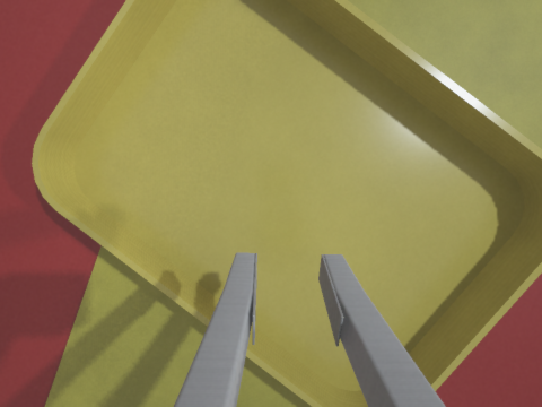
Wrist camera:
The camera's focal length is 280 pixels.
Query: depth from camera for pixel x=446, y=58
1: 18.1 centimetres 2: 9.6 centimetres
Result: 1: 18.1 centimetres
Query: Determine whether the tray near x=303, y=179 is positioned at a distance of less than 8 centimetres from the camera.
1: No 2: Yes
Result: 1: No
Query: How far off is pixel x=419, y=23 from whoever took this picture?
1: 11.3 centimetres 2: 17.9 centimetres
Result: 2: 17.9 centimetres
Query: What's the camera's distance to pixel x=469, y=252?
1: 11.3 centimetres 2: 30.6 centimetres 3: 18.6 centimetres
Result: 3: 18.6 centimetres
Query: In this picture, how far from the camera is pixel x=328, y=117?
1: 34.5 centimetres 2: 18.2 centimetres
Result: 2: 18.2 centimetres
